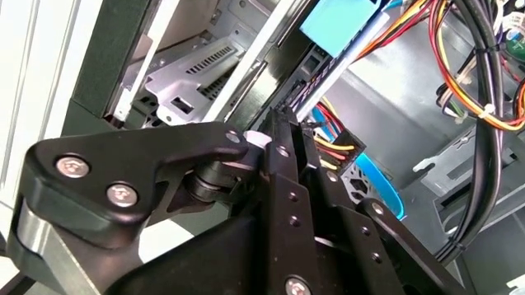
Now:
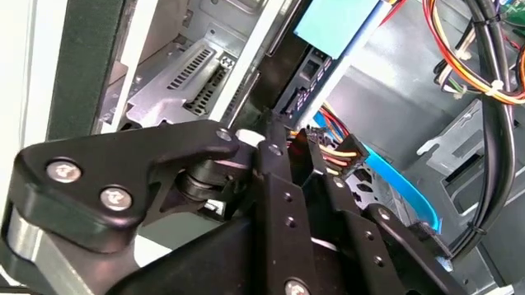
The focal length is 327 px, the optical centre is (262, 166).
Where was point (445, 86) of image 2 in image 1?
[446, 108]
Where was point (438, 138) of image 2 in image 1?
[434, 158]
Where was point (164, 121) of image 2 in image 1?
[177, 101]
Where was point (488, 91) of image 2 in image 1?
[480, 114]
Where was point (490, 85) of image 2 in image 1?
[483, 108]
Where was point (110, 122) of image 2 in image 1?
[129, 89]
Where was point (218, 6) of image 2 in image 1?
[245, 9]
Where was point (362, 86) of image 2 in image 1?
[370, 101]
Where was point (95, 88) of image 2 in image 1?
[121, 55]
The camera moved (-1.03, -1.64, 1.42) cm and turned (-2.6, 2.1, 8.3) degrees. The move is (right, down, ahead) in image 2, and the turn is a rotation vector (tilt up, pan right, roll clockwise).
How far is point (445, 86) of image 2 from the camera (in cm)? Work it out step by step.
In image 1: (446, 108)
Lens distortion: small
Without the rotation = (446, 108) rotated by (2.6, -2.1, -8.3) degrees = (421, 69)
Shift in x = 421 − 445 = -24 px
Pixels from centre = 421 − 262 = 159 px
Depth = (focal length × move right − pixels from centre × move ahead) ÷ shift = (327 × (-1.03) − 159 × 1.42) ÷ (-24) = (-336.81 − 225.78) ÷ (-24) = -562.59 ÷ (-24) = 23.4 cm
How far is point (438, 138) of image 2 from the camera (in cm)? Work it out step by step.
In image 1: (434, 158)
Lens distortion: small
Without the rotation = (434, 158) rotated by (2.6, -2.1, -8.3) degrees = (416, 120)
Shift in x = 416 − 438 = -22 px
Pixels from centre = 416 − 262 = 154 px
Depth = (focal length × move right − pixels from centre × move ahead) ÷ shift = (327 × (-1.03) − 154 × 1.42) ÷ (-22) = (-336.81 − 218.68) ÷ (-22) = -555.49 ÷ (-22) = 25.2 cm
